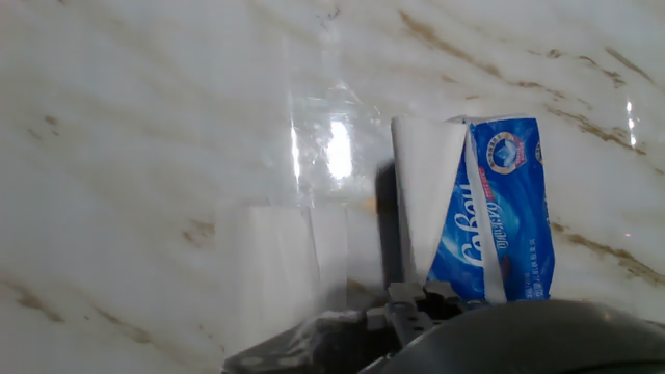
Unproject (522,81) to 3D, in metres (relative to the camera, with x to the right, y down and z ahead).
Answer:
(0.149, -0.088, 0.385)

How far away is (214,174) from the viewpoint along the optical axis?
37.7 cm

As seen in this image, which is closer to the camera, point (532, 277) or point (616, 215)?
point (532, 277)

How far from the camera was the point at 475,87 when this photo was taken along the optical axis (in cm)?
38.4

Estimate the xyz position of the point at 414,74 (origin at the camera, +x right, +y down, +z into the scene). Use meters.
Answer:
(0.061, -0.094, 0.384)

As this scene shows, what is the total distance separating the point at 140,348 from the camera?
370 millimetres

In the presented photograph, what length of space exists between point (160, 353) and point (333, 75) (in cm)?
26.0

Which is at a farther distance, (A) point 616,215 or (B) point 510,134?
(A) point 616,215

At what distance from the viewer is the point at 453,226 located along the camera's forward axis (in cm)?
33.9

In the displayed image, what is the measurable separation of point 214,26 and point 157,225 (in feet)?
0.547

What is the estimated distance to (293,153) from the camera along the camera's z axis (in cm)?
37.9

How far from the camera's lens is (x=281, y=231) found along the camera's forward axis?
0.374 metres

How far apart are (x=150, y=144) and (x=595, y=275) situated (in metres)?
0.372

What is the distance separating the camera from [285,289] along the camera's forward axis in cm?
37.2

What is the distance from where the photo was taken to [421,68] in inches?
15.13

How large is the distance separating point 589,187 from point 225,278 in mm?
301

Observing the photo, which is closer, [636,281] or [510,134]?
[510,134]

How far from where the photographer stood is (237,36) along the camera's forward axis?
1.254ft

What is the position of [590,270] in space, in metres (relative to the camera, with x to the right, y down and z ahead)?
(0.202, 0.065, 0.380)

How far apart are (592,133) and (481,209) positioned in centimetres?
12.9

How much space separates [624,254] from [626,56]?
161 millimetres
